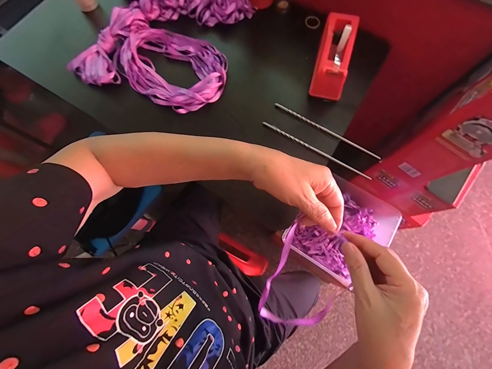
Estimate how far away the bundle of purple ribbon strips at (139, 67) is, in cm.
46.4
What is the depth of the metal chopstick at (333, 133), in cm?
42.7
